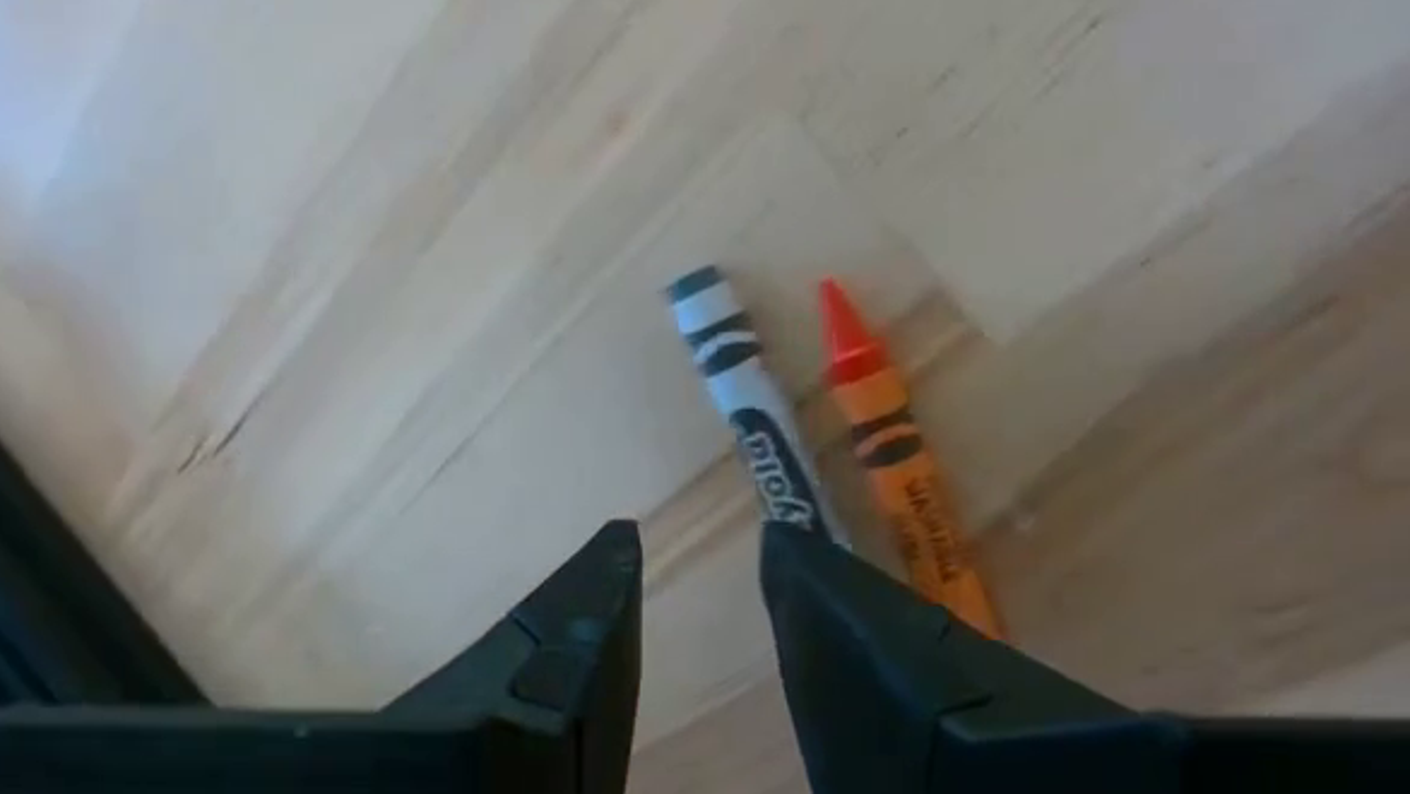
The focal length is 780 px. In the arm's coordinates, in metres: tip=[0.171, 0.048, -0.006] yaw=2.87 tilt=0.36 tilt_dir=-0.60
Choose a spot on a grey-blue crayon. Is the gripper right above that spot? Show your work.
Grey-blue crayon: pixel (780, 496)
Going straight down, the gripper lands at: (734, 536)
Gap right in the picture ≈ 0.008 m
Gap up in the picture ≈ 0.009 m
Picture right, in the arm's axes = (cos(yaw), sin(yaw)) = (cos(2.87), sin(2.87)) = (-0.963, 0.268)
Picture up, in the arm's axes = (-sin(yaw), cos(yaw)) = (-0.268, -0.963)
Move = gap right * picture right + gap up * picture up = 0.008 * (-0.963, 0.268) + 0.009 * (-0.268, -0.963) = (-0.010, -0.007) m
New position = tip + move = (0.171, 0.048) + (-0.010, -0.007) = (0.161, 0.041) m
Length of the move = sqrt((-0.010)^2 + (-0.007)^2) = 0.012 m
Lined up (within 0.02 m)? 0.012 < 0.02, so yes
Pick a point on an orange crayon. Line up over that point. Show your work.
Orange crayon: pixel (893, 467)
Going straight down, the gripper lands at: (734, 536)
Gap right in the picture ≈ 0.023 m
Gap up in the picture ≈ 0.015 m
Picture right, in the arm's axes = (cos(yaw), sin(yaw)) = (cos(2.87), sin(2.87)) = (-0.963, 0.268)
Picture up, in the arm's axes = (-sin(yaw), cos(yaw)) = (-0.268, -0.963)
Move = gap right * picture right + gap up * picture up = 0.023 * (-0.963, 0.268) + 0.015 * (-0.268, -0.963) = (-0.026, -0.008) m
New position = tip + move = (0.171, 0.048) + (-0.026, -0.008) = (0.145, 0.040) m
Length of the move = sqrt((-0.026)^2 + (-0.008)^2) = 0.027 m
Lined up before the move (within 0.02 m)? 0.027 >= 0.02, so no
